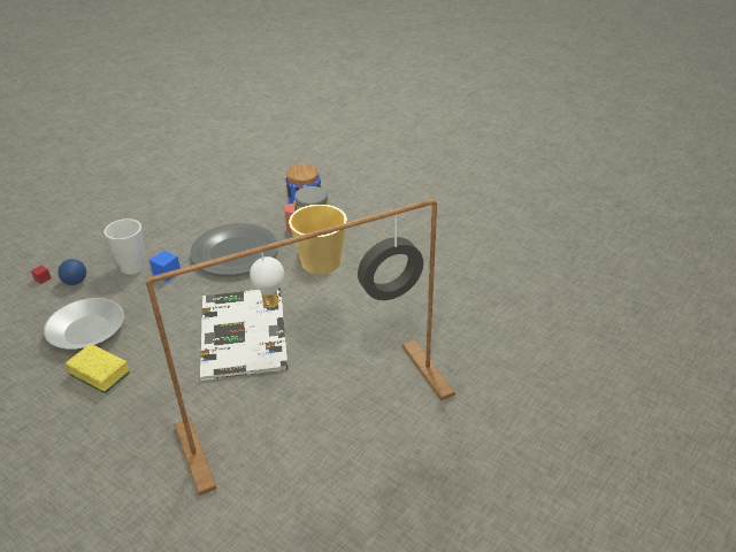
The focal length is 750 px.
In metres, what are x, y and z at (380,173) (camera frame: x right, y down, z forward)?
(0.033, -0.278, 2.018)

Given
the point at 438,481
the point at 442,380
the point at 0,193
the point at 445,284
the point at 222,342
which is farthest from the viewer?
the point at 0,193

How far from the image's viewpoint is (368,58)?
8.602ft

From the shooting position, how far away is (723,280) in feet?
5.371

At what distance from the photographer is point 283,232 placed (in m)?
1.809

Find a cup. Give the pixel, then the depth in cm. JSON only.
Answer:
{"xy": [319, 247], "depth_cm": 115.9}

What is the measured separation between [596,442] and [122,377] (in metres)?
0.883

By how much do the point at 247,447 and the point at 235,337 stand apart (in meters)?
0.274

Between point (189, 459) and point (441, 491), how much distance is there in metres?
0.427

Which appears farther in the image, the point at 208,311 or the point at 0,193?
the point at 0,193

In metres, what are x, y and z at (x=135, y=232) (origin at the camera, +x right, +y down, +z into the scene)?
(-0.516, -0.096, 1.694)

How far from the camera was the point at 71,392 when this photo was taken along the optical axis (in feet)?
4.668

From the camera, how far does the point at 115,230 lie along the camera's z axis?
66.16 inches

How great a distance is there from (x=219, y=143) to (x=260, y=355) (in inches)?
35.26

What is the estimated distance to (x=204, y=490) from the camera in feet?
4.047

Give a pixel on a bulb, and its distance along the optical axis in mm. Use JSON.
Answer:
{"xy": [268, 280], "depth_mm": 1111}

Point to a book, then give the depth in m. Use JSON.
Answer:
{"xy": [242, 336], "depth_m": 1.515}

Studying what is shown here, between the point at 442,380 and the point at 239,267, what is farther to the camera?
the point at 239,267

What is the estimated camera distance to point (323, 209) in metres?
1.212

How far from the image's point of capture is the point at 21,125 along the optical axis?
2.252 meters
